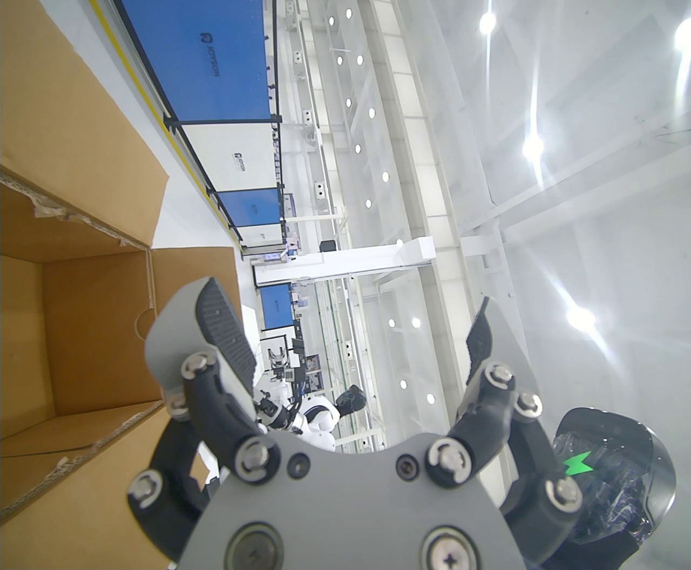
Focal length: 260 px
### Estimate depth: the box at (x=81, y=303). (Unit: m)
approximately 0.35 m

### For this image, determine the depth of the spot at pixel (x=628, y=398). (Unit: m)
approximately 3.05 m

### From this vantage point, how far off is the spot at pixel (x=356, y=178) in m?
approximately 7.73 m

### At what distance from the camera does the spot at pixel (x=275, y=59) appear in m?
approximately 2.04 m

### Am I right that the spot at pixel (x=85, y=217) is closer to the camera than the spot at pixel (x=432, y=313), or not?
yes

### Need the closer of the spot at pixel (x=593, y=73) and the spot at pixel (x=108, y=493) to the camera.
the spot at pixel (x=108, y=493)

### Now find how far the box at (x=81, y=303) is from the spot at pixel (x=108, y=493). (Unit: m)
approximately 0.27 m

